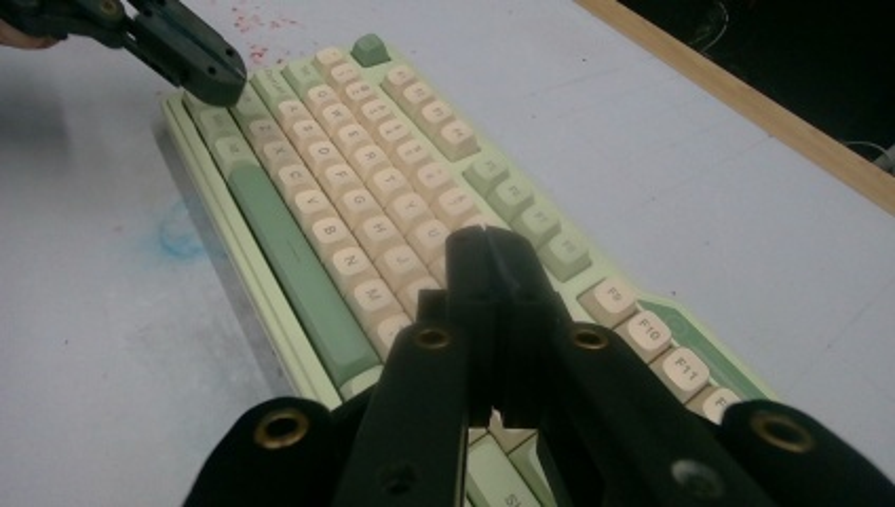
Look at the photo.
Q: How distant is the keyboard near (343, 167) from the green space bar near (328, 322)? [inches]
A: 3.3 inches
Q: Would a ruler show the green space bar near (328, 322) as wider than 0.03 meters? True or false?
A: false
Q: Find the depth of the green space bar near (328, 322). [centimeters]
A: Depth: 17.5 centimeters.
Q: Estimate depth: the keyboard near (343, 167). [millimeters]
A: Depth: 222 millimeters.
